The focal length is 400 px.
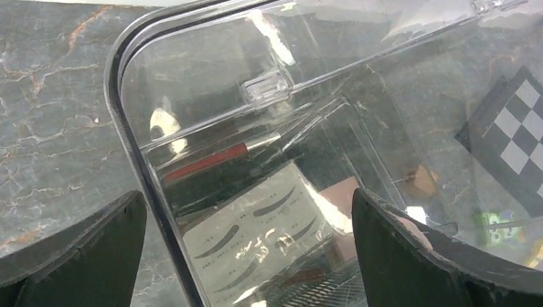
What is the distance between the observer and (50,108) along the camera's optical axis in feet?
1.391

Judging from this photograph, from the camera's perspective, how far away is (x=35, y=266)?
0.257 feet

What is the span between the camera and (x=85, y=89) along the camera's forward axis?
0.441 metres

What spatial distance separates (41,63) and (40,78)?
18mm

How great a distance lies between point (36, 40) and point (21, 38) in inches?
0.61

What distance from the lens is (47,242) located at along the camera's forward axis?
0.094m

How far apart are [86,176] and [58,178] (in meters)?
0.027

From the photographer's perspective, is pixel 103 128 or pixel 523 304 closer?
pixel 523 304

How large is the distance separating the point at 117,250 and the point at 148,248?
0.328 metres

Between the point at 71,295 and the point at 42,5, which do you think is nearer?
the point at 71,295

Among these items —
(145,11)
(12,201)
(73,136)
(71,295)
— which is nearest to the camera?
(71,295)

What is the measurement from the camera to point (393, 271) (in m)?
0.106

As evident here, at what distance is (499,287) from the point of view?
64mm

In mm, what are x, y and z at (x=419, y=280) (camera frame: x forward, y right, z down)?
(91, 33, 29)

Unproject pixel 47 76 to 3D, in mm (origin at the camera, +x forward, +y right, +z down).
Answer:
(431, -253, -87)

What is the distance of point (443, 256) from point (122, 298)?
0.298ft

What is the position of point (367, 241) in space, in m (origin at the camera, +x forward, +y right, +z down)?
(0.128, 0.031, 0.028)

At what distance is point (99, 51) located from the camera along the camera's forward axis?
0.457 m

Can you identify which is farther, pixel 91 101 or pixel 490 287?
pixel 91 101

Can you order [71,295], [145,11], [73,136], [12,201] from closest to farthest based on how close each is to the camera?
[71,295], [12,201], [73,136], [145,11]

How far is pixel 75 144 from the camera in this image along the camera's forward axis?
423mm

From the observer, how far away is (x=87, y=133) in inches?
16.90

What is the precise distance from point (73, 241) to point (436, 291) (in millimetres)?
82
